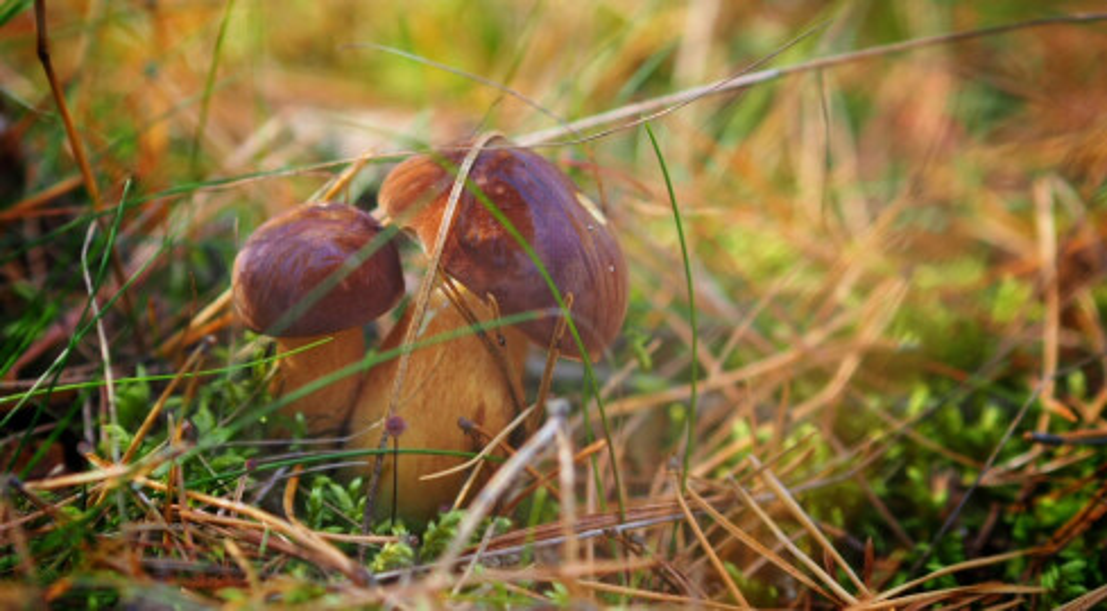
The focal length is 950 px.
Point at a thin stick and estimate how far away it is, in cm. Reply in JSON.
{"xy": [417, 315], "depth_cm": 20.3}
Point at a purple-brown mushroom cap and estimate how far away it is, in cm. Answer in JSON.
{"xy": [503, 254], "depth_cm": 19.6}
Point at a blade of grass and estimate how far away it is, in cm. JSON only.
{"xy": [693, 322], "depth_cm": 19.3}
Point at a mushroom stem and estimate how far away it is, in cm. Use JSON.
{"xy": [440, 401], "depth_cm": 21.8}
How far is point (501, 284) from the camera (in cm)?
19.6
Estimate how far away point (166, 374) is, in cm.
23.2
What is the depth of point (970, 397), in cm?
28.9
